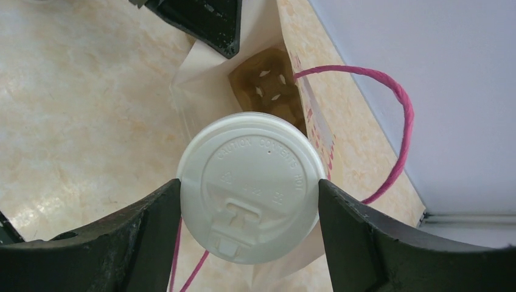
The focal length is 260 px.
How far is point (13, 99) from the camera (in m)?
0.32
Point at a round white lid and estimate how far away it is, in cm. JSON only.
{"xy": [251, 170], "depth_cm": 14.3}
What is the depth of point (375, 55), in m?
0.65
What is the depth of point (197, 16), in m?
0.18
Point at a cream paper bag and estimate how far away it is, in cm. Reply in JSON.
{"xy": [199, 82], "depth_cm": 23.6}
